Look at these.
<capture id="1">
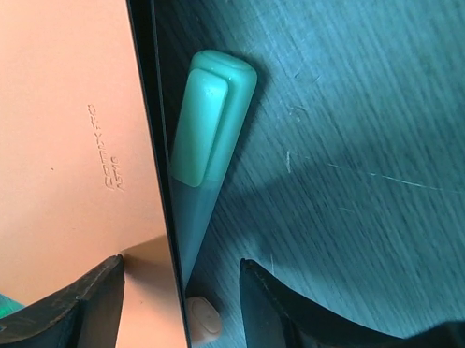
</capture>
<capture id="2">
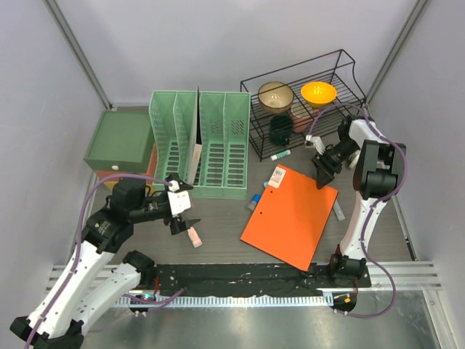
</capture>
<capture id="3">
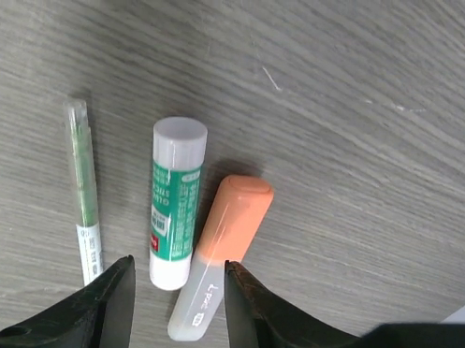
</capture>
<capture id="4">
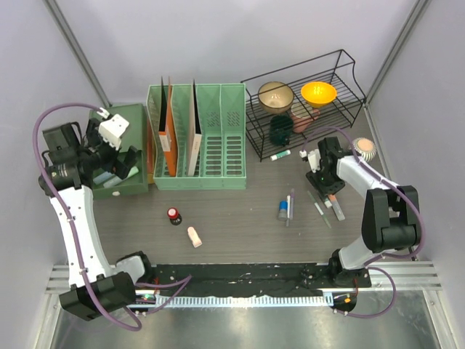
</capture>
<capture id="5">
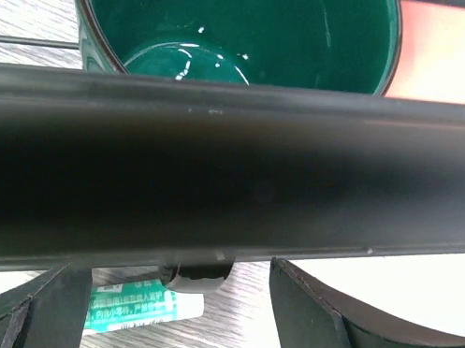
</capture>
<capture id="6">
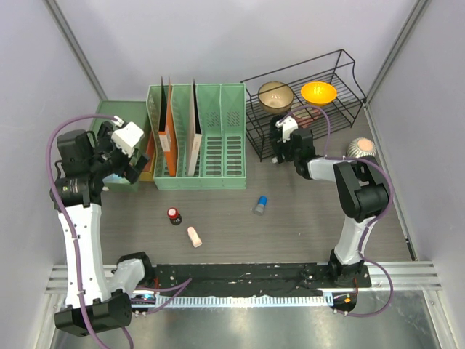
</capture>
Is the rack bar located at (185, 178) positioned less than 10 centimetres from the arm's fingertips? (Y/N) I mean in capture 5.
Y
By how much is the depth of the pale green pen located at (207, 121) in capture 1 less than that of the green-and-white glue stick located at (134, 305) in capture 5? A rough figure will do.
3 centimetres
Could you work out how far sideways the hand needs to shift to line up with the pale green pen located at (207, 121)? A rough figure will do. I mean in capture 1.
right 1 centimetre
